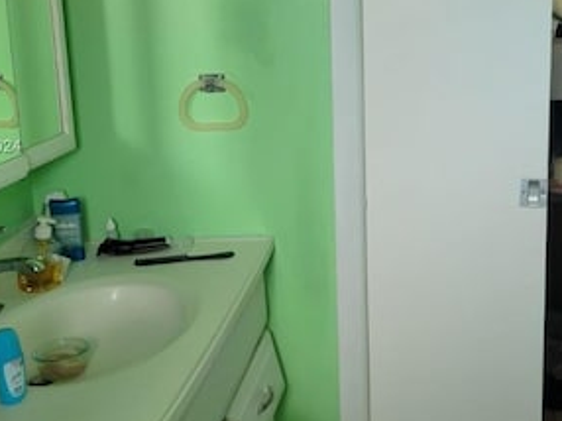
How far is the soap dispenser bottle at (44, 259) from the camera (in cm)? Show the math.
Opposite edges: (49, 218), (25, 292)
True span: about 16.5 cm
Span in the image = sqrt((49 - 25)^2 + (292 - 218)^2) = 78 px
Focal length: about 850 px
Depth = focal length * true span / span in the image = 850 * 16.5 / 78 = 179.8 cm
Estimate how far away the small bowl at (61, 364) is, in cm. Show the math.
Opposite edges: (33, 366), (92, 352)
True span: about 11.6 cm
Span in the image = sqrt((92 - 33)^2 + (366 - 352)^2) = 61 px
Depth = focal length * true span / span in the image = 850 * 11.6 / 61 = 161.6 cm
